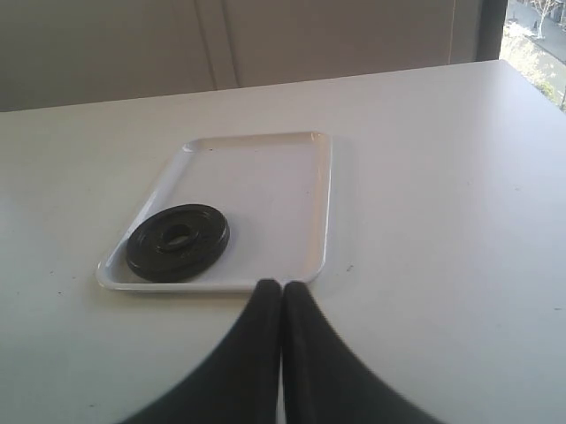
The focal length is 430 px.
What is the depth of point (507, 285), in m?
0.313
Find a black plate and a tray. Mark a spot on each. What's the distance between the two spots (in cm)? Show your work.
Black plate: pixel (202, 234), depth ~ 39.9 cm
Tray: pixel (265, 177), depth ~ 48.3 cm
Gap in the image plane ~ 7.8 cm
Depth gap = 48.3 - 39.9 = 8.4 cm
Total distance = sqrt(gap in the image plane**2 + depth gap**2) = sqrt(7.8**2 + 8.4**2) = 11.5 cm
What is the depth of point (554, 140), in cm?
45.0
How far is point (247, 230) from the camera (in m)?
0.412
